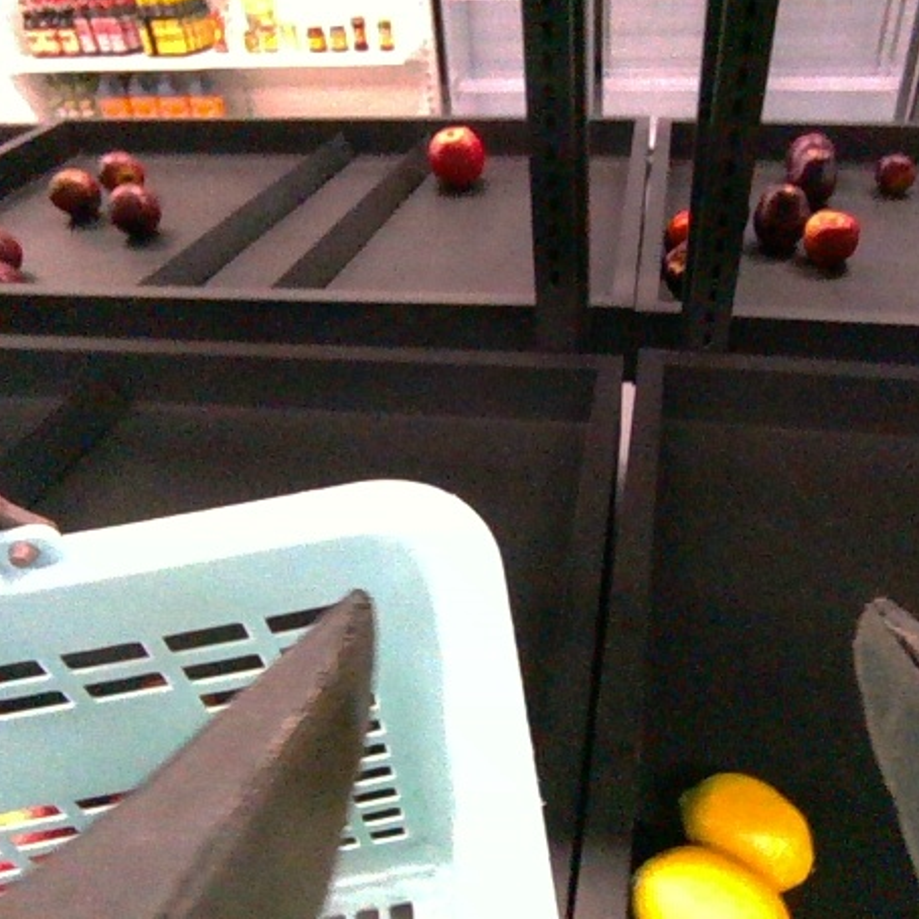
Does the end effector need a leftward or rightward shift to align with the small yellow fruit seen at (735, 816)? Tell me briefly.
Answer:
My answer: right.
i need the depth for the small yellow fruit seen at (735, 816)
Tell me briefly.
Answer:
The depth is 0.476 m.
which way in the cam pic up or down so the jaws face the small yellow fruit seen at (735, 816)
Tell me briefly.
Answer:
Nudge it down.
